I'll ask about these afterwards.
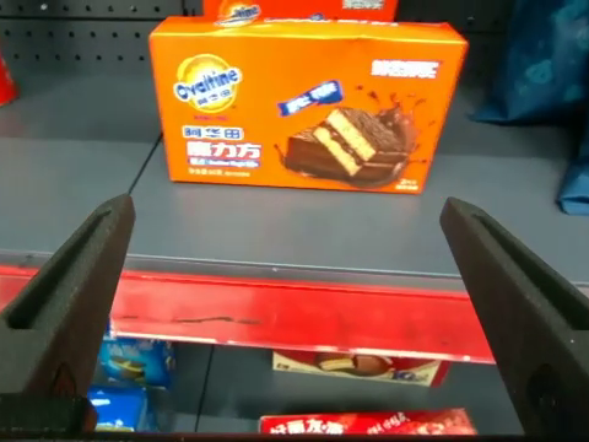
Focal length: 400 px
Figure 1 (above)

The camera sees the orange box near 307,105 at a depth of 0.25 m.
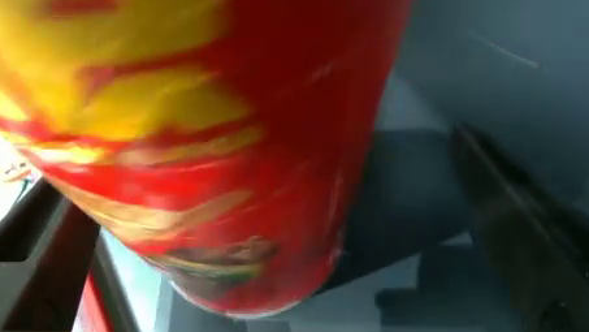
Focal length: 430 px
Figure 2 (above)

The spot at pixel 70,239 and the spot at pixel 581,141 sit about 0.19 m from each other.
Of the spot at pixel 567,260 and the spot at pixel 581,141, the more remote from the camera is the spot at pixel 581,141.
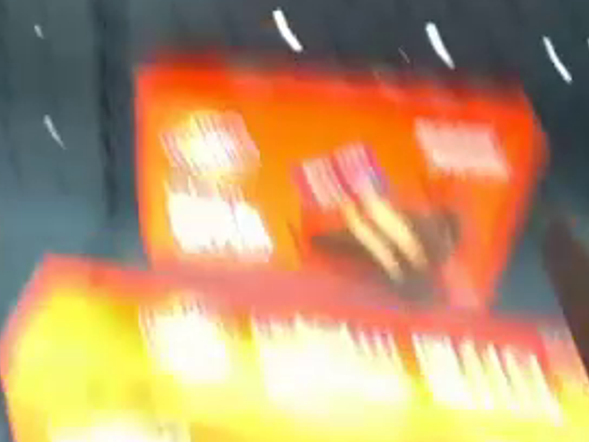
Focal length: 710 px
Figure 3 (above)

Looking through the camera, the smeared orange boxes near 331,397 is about 0.23 m away.
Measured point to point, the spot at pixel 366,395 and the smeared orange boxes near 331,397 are 0.01 m apart.
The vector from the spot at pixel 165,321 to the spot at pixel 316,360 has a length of 0.05 m.
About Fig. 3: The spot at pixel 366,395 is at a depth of 0.23 m.
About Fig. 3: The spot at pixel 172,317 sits 0.24 m from the camera.
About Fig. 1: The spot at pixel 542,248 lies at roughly 0.26 m from the camera.
